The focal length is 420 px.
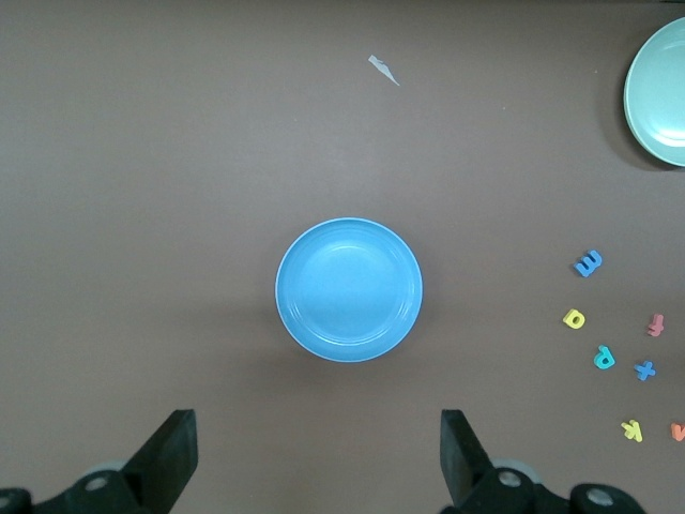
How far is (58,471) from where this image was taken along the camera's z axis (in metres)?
0.594

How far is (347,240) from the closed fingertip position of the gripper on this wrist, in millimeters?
416

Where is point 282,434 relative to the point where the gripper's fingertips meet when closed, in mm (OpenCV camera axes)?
(-83, 189, 438)

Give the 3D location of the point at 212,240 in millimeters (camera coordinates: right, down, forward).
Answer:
(-183, -29, 569)

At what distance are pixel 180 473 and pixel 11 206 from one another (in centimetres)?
59.3

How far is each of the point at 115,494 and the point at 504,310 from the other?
0.574m

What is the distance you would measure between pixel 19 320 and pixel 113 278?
144 mm

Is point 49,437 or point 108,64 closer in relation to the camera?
point 108,64

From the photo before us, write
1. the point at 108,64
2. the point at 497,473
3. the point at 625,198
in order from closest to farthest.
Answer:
the point at 497,473 → the point at 108,64 → the point at 625,198

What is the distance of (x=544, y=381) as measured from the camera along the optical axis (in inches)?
24.06

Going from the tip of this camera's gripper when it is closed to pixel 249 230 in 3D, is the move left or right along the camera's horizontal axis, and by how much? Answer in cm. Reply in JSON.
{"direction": "left", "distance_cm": 12.1}

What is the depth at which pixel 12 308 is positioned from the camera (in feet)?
1.862

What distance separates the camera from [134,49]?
1.769ft

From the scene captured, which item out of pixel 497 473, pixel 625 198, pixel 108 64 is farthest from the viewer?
pixel 625 198

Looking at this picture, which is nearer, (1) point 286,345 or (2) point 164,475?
(2) point 164,475

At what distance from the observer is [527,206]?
1.915 ft

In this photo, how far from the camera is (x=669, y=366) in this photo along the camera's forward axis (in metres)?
0.618

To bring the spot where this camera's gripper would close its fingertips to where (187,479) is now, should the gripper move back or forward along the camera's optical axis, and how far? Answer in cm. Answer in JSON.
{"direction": "back", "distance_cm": 2.4}

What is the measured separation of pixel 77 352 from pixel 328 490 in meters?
0.412

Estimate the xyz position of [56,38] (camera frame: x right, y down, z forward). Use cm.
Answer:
(-37.5, -29.0, 53.4)

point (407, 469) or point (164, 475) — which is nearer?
point (164, 475)

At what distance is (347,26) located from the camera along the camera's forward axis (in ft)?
1.798

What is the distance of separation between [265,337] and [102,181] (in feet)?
1.006

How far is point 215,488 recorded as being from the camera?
60.7cm

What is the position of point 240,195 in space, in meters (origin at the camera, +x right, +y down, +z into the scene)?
(-0.144, -0.090, 0.565)

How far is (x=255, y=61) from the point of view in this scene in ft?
1.797

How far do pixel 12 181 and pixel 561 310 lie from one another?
0.783 meters
